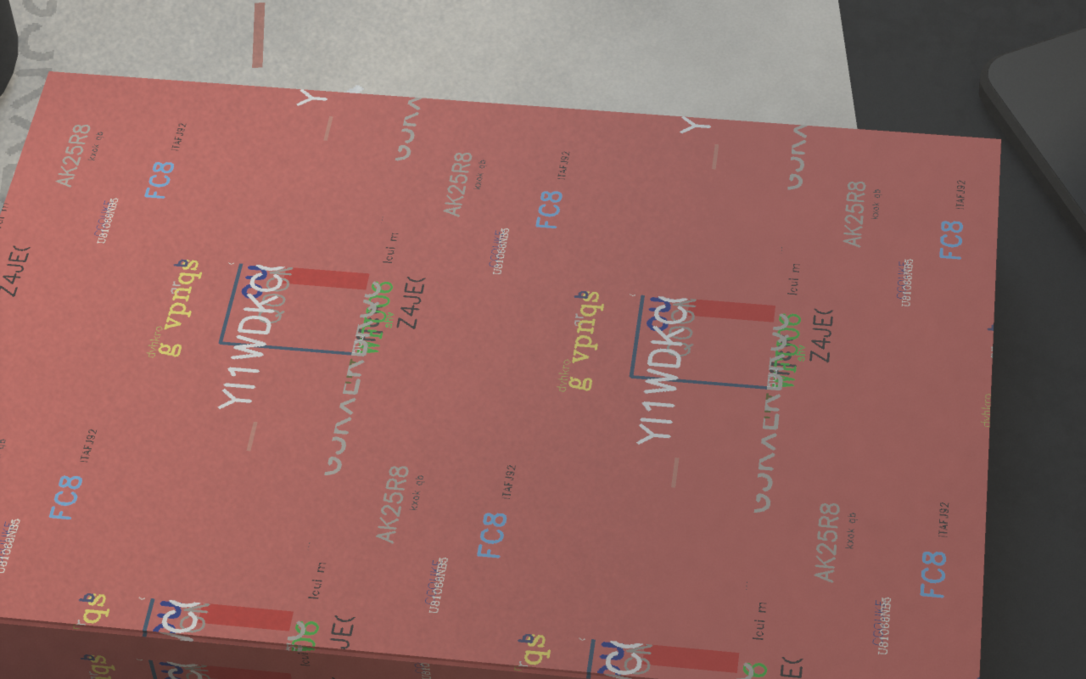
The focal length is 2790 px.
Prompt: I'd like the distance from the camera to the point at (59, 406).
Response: About 0.658 m

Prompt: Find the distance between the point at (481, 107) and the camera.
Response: About 0.715 m

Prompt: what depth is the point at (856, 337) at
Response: About 0.663 m

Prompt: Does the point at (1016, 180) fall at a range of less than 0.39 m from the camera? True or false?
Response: False

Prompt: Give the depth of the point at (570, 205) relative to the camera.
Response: About 0.692 m

